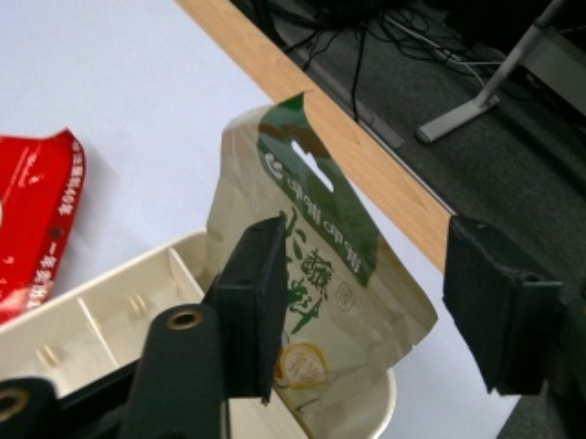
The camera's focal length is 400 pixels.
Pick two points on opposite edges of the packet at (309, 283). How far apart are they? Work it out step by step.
Real size ≈ 13.2 cm
Edge pixels: (222, 140), (371, 383)
Size in pixels = √((371 − 222)² + (383 − 140)²) = 285 px
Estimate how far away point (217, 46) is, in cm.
39.4
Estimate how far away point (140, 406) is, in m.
0.049
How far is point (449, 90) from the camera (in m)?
1.654
